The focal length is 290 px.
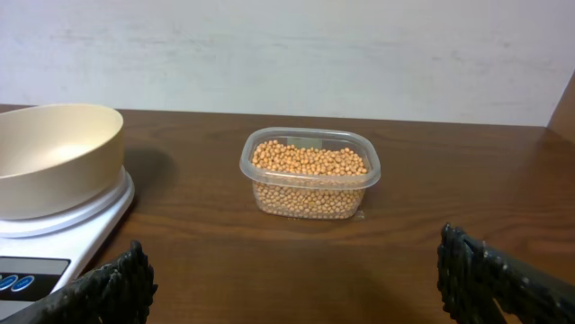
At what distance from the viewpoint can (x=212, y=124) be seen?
0.563 meters

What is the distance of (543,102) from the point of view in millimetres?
583

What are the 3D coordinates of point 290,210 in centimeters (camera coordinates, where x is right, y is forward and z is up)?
(0.3, 34.1, -5.6)

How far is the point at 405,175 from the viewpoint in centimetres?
44.1

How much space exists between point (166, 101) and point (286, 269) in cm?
45.7

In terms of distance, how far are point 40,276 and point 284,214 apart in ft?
0.769

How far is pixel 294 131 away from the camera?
1.289ft

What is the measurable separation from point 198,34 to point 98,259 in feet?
1.330

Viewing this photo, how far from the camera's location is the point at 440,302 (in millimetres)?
263

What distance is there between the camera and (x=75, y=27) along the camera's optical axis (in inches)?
20.55

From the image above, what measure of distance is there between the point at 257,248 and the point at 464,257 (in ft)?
0.823

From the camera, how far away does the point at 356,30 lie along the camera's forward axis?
20.40 inches

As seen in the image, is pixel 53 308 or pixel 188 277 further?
pixel 188 277

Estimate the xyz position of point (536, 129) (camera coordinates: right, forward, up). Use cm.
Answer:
(51.6, 60.2, 6.8)

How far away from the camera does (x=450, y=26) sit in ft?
1.684

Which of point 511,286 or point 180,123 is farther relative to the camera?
point 180,123

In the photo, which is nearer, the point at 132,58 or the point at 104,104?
the point at 132,58
